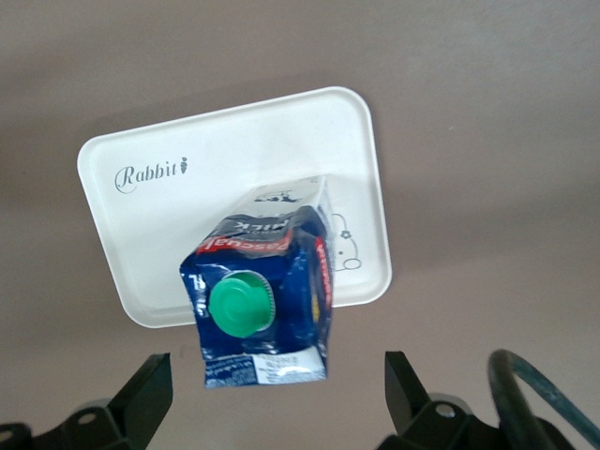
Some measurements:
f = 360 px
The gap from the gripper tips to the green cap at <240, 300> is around 3.1 centimetres.
